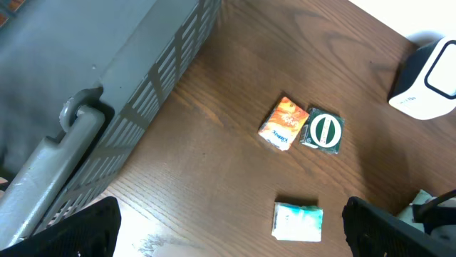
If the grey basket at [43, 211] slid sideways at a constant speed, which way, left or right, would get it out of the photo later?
right

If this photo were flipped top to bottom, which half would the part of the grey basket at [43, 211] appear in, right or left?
left

